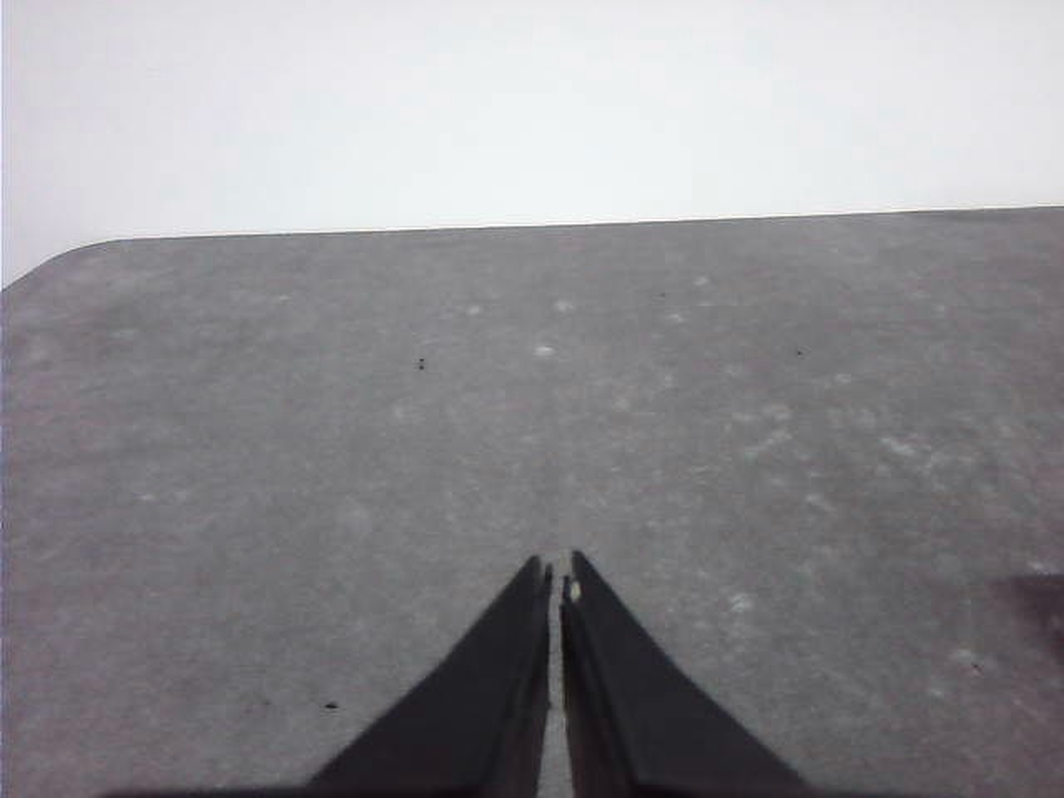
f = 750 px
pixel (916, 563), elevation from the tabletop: 0.0 cm
